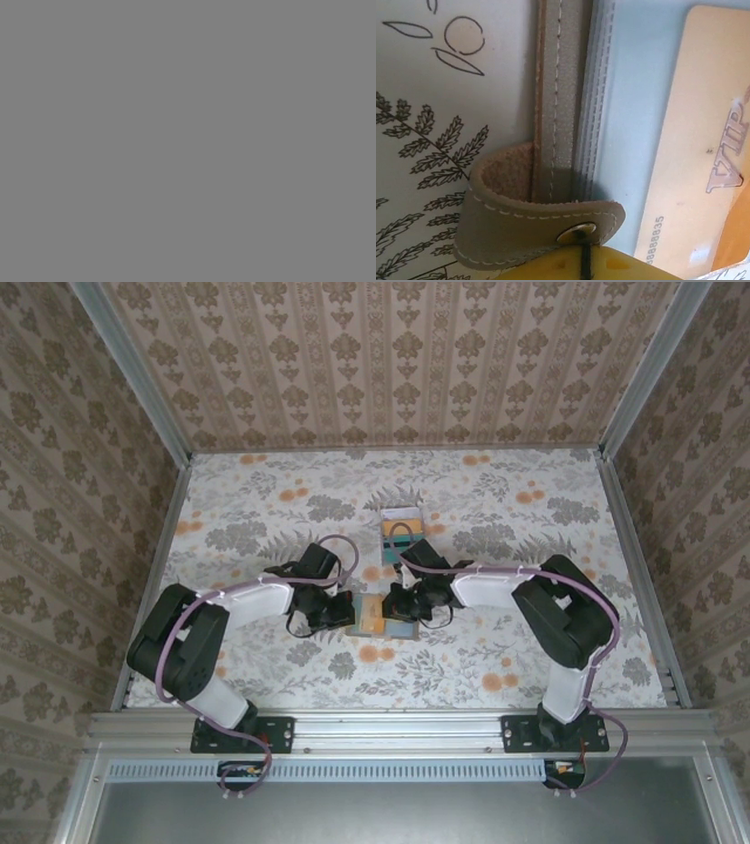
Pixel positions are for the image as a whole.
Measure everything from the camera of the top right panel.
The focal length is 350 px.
What distance separates point x=652, y=247 from the olive-grey wallet seen at x=555, y=35? No need to be exact.
67 millimeters
What distance separates point x=639, y=126 from point x=409, y=204? No need to be exact.
53 millimeters
What distance separates point x=431, y=255 from point x=622, y=201? No need to be exact.
47 millimeters
What distance separates point x=450, y=159 from point x=694, y=90? No need to be exact.
58 millimeters
So how far away from us is the olive-grey wallet seen at x=555, y=35 in this picture? No need to be exact.
72 millimeters
Let me know the depth of point x=652, y=247. No need to be exact.
102 millimeters
